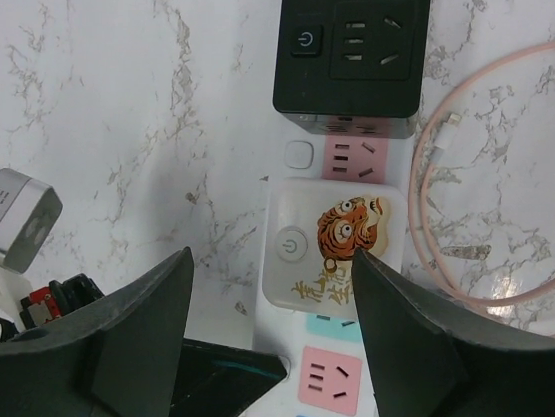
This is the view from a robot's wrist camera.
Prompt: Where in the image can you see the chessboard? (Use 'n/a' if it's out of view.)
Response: n/a

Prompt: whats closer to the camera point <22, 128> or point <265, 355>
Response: Point <265, 355> is in front.

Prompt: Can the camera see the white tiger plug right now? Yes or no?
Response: yes

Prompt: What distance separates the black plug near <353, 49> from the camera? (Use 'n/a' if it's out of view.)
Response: The depth is 15.3 centimetres.

